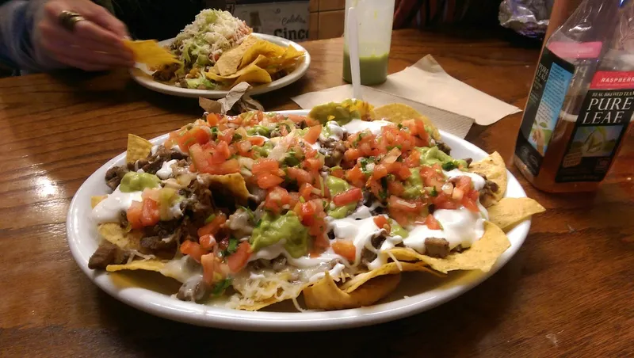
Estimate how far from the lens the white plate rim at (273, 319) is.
37.4 cm.
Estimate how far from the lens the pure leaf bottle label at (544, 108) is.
53.7 cm.
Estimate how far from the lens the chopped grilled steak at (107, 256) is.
41.2 cm.
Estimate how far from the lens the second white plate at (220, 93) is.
72.7 cm.
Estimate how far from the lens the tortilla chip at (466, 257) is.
42.2 cm.
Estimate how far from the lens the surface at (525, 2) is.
97.6 cm.
